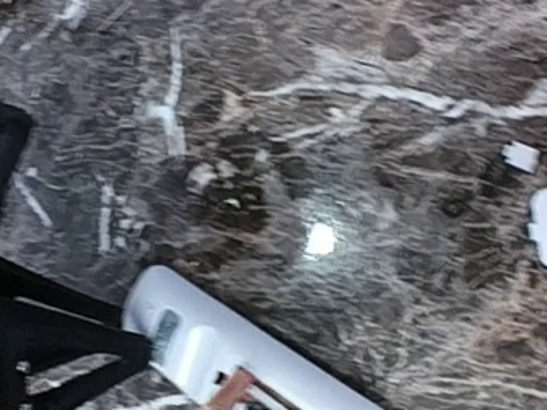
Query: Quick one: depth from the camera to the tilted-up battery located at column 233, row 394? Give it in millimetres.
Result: 220 mm from the camera.
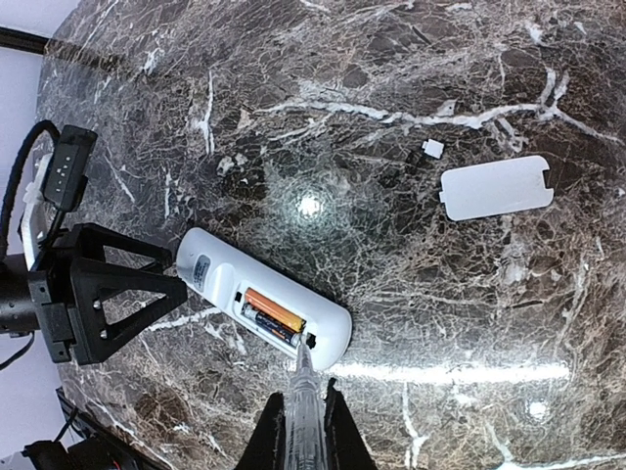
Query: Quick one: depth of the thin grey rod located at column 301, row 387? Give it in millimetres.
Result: 88 mm from the camera.
